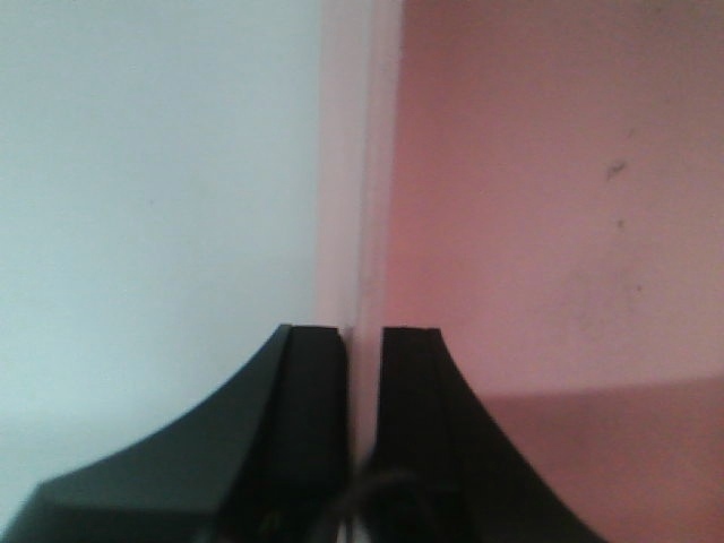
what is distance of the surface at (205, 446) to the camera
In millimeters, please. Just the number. 72
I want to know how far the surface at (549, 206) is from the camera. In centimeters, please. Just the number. 22.2
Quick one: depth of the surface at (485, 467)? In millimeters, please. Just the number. 73
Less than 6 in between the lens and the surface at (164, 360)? nope
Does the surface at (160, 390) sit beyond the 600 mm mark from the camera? nope
